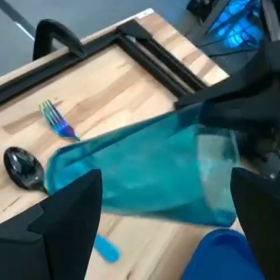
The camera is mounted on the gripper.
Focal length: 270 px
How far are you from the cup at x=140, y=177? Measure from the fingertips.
62 millimetres
